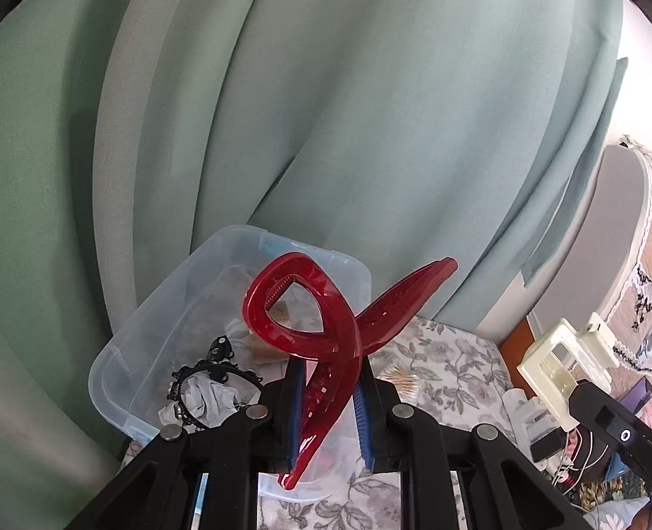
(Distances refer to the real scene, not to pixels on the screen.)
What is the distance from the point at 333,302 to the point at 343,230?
0.345 m

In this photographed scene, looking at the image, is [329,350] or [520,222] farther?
[520,222]

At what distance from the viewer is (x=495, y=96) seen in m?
0.292

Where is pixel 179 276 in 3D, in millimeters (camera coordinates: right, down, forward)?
(-152, 10, 264)

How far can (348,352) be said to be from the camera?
9.7 cm

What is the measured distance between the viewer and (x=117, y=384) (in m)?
0.164

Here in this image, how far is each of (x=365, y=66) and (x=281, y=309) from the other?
33.4cm

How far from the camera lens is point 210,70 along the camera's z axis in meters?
0.232

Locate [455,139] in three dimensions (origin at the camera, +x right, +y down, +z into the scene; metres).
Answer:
(0.184, -0.183, 0.345)

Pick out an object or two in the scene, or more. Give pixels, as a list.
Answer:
- clear container [112,370]

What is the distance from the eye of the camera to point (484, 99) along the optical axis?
0.983 ft

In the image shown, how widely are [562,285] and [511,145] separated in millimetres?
314

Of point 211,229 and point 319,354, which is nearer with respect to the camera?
point 319,354

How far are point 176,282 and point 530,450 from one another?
1.931 ft

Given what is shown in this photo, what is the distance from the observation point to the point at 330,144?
348 millimetres

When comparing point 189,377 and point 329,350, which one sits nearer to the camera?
point 329,350

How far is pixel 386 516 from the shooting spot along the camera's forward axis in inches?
9.00

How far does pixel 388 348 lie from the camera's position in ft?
1.574
